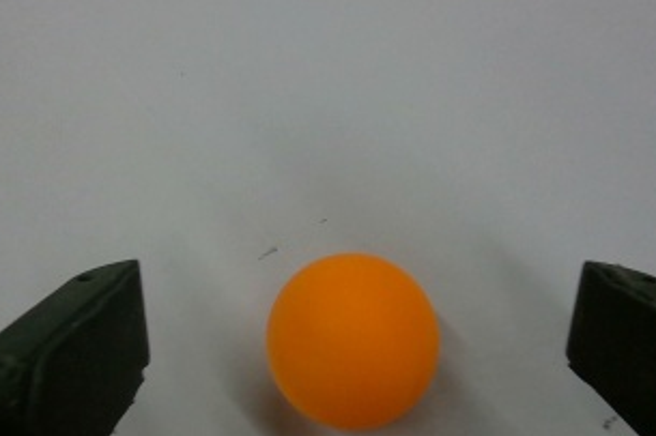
Prompt: How far is the orange ball from where the picture was taken?
(a) 9.2 cm
(b) 5.8 cm
Response: a

Prompt: the orange ball, width
(a) 1.9 cm
(b) 3.6 cm
Response: b

